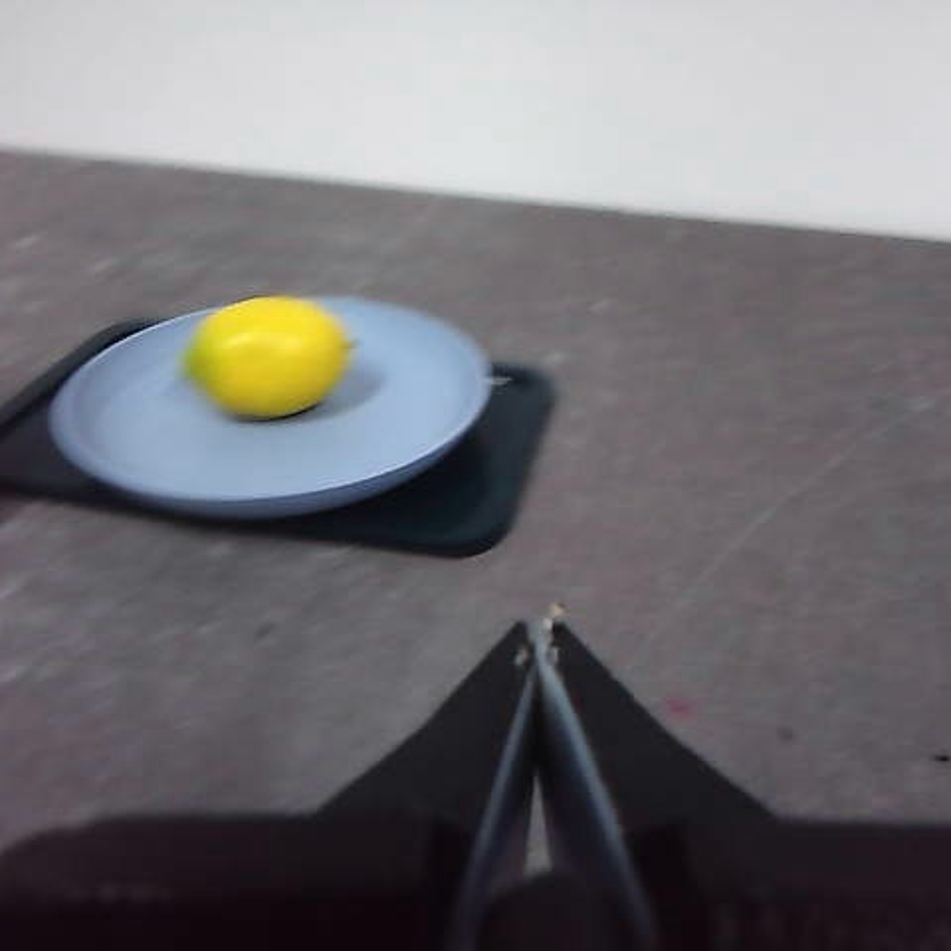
Input: Compared to 6 inches, is the lemon at (266, 357) wider? (yes/no)
Output: No
Input: i need the depth for the lemon at (266, 357)
Give it in inches.
Output: 16.2 inches
Input: Give me the depth of the plate at (133, 424). Give it in inches.
Output: 17.1 inches
